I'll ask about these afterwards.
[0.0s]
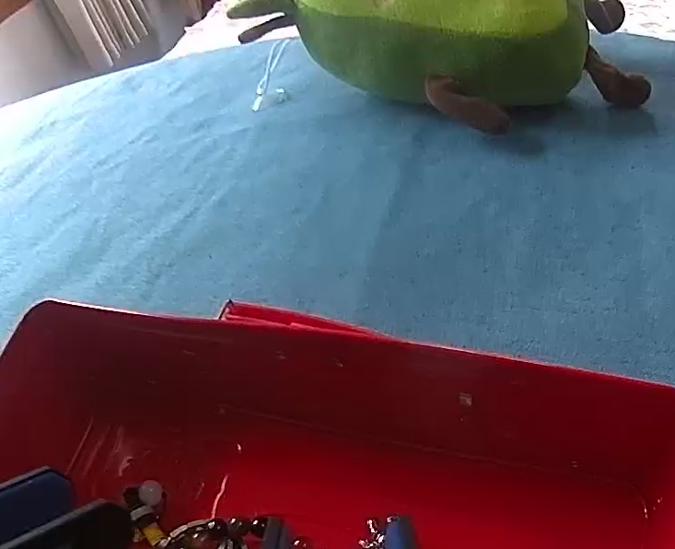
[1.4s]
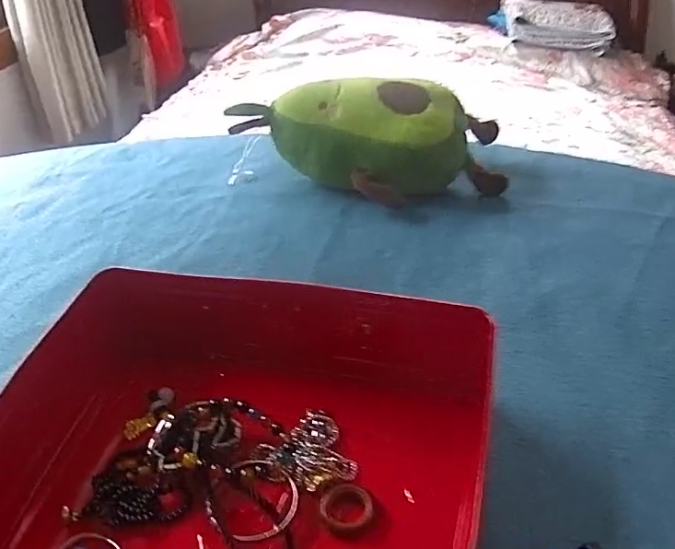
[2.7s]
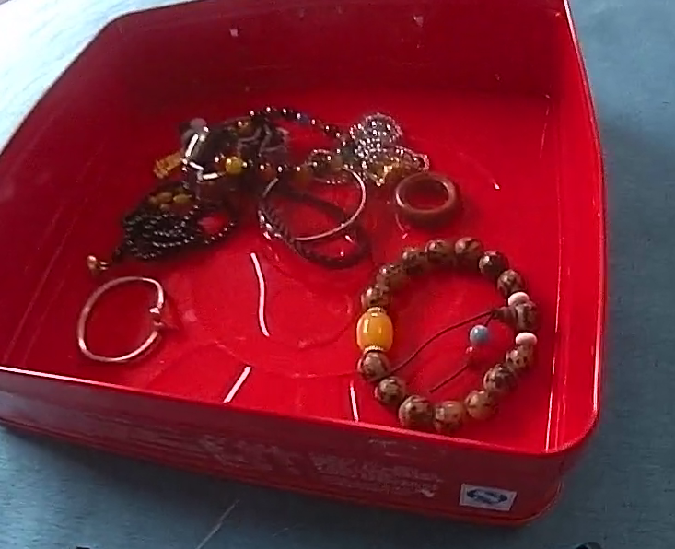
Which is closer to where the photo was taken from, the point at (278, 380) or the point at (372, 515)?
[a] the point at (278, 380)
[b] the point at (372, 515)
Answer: b
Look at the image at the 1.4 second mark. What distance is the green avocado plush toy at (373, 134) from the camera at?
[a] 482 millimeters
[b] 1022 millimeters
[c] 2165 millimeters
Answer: a
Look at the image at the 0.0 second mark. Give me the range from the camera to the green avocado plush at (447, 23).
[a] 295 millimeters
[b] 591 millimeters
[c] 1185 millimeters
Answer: a
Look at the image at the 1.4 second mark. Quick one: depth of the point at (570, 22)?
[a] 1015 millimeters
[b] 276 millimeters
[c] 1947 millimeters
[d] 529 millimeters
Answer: c
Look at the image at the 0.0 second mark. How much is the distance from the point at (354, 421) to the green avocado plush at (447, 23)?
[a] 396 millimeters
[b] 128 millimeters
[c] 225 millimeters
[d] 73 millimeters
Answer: c
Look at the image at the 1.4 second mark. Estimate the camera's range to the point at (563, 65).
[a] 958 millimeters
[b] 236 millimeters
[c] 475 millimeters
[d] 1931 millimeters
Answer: d
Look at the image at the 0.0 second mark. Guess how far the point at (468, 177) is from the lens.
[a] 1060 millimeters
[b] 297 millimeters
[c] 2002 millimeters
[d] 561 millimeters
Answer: b
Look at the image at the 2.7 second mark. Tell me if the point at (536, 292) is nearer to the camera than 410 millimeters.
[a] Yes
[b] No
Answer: a
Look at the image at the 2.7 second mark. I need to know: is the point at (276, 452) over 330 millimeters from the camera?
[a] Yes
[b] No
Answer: b
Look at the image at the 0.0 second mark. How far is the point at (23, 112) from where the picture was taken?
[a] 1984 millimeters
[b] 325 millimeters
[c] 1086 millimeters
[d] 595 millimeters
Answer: d
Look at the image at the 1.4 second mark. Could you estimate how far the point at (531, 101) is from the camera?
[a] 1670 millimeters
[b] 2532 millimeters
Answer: a
